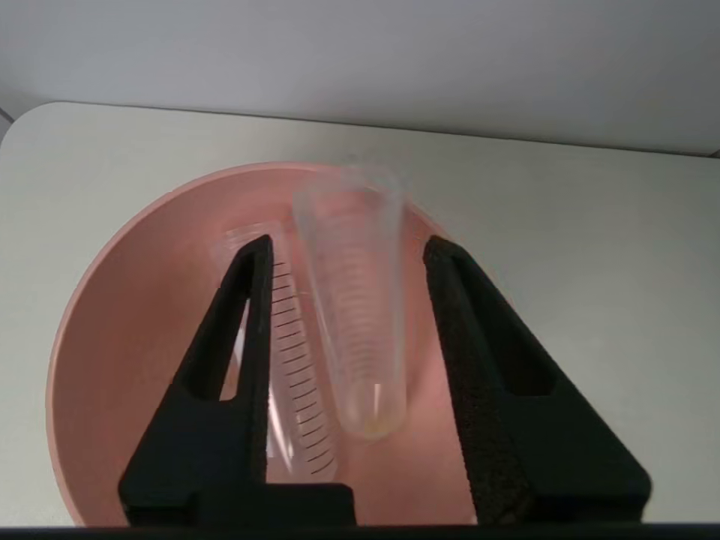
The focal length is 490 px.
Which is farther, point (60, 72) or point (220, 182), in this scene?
point (60, 72)

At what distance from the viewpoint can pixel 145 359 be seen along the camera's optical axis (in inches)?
7.44

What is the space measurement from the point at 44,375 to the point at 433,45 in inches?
9.12

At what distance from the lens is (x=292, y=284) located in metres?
0.19

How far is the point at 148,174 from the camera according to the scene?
0.802ft

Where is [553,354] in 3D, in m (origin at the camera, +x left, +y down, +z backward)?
(-0.092, 0.040, -0.241)

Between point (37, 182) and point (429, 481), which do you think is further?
point (37, 182)

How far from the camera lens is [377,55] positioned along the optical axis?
210 mm

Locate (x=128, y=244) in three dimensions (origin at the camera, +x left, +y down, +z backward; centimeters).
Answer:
(8.2, -0.9, -16.4)

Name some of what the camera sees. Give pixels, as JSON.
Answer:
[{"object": "slim clear graduated test tube", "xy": [355, 300]}]

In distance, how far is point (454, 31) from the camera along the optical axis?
0.20 meters

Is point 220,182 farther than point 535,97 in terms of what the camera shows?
No

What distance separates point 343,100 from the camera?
9.57 inches

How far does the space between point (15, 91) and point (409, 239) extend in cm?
22.9

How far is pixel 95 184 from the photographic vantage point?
0.24 meters

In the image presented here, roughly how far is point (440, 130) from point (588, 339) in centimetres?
13.0

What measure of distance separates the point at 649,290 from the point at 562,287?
1.69 inches

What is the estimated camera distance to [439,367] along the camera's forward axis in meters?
0.19
